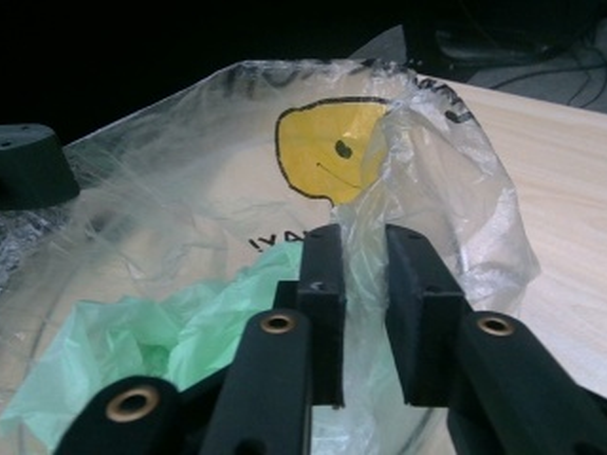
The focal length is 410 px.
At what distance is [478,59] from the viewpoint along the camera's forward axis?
4.980ft

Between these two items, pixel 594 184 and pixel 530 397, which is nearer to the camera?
pixel 530 397

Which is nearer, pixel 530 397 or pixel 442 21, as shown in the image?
pixel 530 397

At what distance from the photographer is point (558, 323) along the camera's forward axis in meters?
0.249

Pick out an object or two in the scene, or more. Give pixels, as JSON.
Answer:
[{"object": "bag", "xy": [203, 171]}]

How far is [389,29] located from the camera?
1.512 m

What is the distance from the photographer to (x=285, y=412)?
50mm

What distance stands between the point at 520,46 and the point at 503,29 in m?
0.093

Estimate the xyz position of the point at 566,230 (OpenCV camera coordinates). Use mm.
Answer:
(188, 2, 286)

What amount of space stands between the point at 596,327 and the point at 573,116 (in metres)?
0.201

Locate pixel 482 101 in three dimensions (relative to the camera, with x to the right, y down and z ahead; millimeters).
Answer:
(178, -125, 401)

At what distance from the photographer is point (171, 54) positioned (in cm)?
93.6

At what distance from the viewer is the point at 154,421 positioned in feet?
0.164

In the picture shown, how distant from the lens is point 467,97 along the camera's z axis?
1.353 ft

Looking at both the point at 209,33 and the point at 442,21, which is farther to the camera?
the point at 442,21

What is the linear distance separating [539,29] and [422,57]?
1.320ft

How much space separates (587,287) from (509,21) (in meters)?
1.476

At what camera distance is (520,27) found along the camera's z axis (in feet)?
4.614
